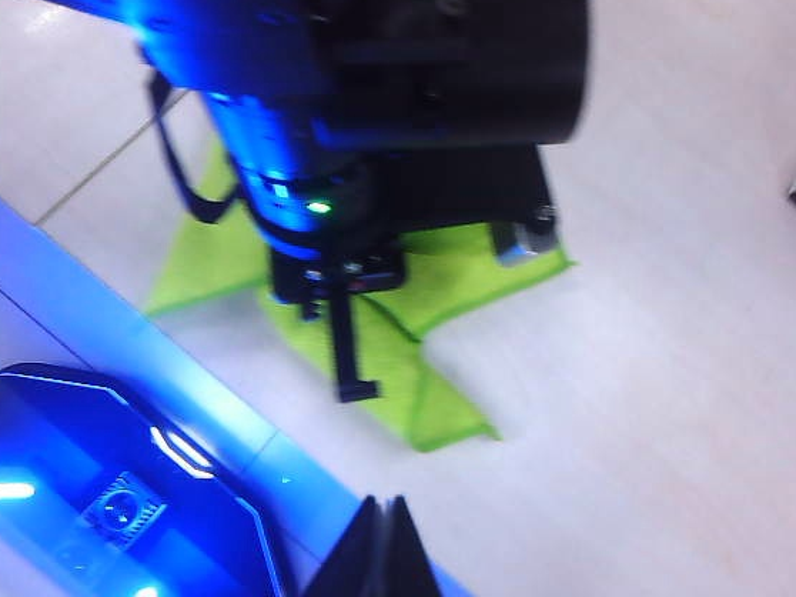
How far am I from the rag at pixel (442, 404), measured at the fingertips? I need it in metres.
Estimated at 0.267 m.
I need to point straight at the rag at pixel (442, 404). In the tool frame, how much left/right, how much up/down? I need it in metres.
The gripper should go 0.005 m right and 0.177 m down.
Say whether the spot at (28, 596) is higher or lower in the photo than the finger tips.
The spot at (28, 596) is lower in the photo.
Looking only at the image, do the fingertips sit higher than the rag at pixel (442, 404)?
No.
